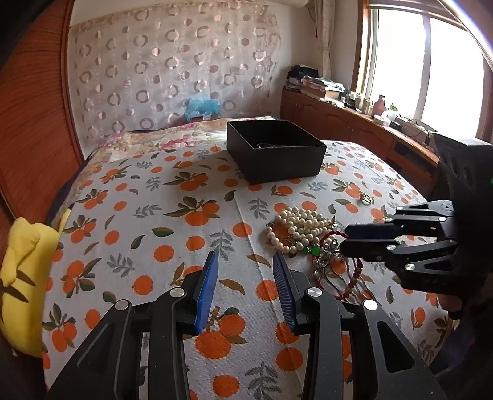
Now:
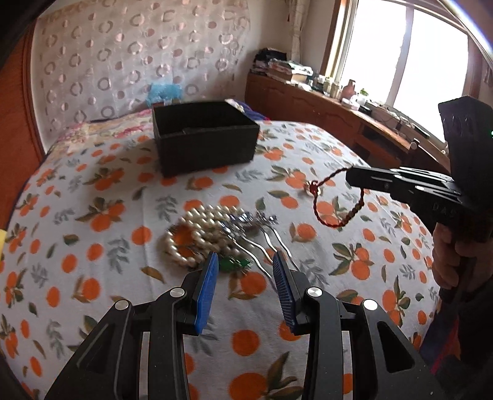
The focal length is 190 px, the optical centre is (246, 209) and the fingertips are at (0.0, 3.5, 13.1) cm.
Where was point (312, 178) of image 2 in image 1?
[364, 190]
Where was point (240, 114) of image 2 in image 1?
[306, 135]
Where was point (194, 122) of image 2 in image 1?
[269, 138]
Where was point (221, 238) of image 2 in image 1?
[309, 233]
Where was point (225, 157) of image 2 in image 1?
[298, 170]
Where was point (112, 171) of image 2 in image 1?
[194, 175]
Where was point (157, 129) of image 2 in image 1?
[245, 142]
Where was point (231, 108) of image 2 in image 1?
[297, 129]
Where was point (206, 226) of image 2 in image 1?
[298, 223]
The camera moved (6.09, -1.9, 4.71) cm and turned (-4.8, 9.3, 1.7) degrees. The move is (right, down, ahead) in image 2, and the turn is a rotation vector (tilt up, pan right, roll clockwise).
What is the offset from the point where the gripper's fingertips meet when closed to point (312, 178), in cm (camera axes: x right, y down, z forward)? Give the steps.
Match in image 1: (364, 190)
Lens distortion: too large to triangulate
Estimated depth ≈ 26.5 cm
Right of the camera ≈ 9.8 cm
Down from the camera ≈ -4.5 cm
Offset = (right, down, depth) − fingertips = (9.8, -4.5, 26.5) − (0.0, 3.5, 13.1) = (9.8, -8.0, 13.4) cm
Would closing now pinch that exact spot? no
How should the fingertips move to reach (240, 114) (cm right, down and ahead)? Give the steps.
Match in image 1: (306, 135)
Lens distortion: too large to triangulate
Estimated depth ≈ 25.9 cm
Right of the camera ≈ -0.9 cm
Down from the camera ≈ -14.2 cm
Offset = (right, down, depth) − fingertips = (-0.9, -14.2, 25.9) − (0.0, 3.5, 13.1) = (-0.9, -17.7, 12.8) cm
Would closing now pinch that exact spot? no
